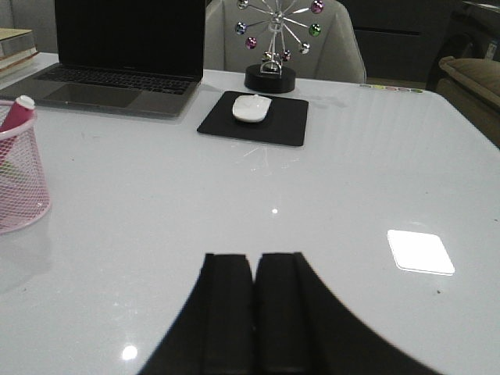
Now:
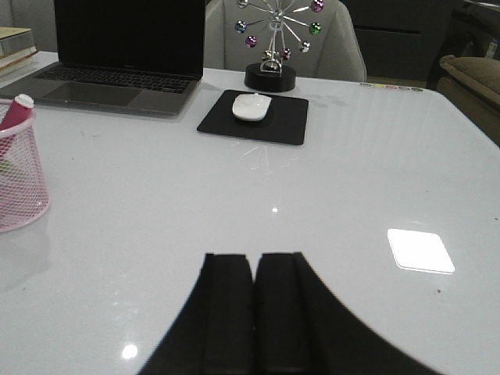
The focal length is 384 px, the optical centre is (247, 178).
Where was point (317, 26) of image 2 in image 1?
[317, 27]
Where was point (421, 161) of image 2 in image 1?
[421, 162]
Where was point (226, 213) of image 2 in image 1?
[227, 214]
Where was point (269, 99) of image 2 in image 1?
[269, 100]
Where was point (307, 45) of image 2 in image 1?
[307, 47]
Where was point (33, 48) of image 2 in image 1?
[34, 49]
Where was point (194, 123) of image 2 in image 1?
[194, 125]
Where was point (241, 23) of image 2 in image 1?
[240, 24]
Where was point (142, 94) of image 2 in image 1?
[142, 96]
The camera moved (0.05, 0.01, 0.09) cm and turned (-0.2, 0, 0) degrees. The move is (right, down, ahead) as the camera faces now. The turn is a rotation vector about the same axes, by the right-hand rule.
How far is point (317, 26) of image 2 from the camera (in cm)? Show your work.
In image 1: (317, 27)
Lens distortion: small
With the camera's turn undone = (317, 27) rotated by (0.2, 0, 0) degrees = (317, 25)
Disparity in y = 25 - 26 = -1 px, too small to triangulate
Depth ~ 74.7 cm
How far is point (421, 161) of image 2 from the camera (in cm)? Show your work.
In image 1: (421, 162)
Lens distortion: small
With the camera's turn undone = (421, 162) rotated by (0.2, 0, 0) degrees = (421, 161)
Disparity in x = 421 - 421 = 0 px, too small to triangulate
Depth ~ 54.9 cm
